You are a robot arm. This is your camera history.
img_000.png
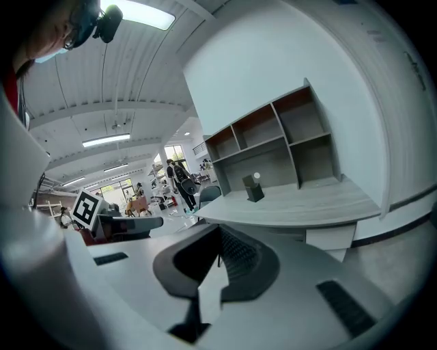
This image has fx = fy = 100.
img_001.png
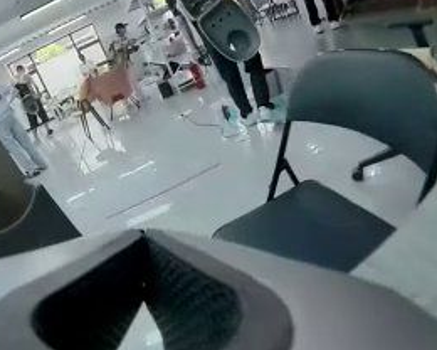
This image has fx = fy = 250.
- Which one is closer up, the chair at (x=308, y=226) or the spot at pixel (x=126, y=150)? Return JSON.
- {"value": "chair at (x=308, y=226)"}
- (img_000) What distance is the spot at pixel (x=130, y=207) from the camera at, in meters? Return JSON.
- {"value_m": 2.93}
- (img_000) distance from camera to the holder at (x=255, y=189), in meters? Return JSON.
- {"value_m": 0.61}
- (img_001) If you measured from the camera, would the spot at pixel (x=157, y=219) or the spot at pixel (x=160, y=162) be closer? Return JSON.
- {"value": "spot at pixel (x=157, y=219)"}
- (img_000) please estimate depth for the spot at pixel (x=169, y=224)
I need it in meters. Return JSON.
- {"value_m": 2.33}
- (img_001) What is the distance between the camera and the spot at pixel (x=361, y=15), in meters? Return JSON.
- {"value_m": 3.02}
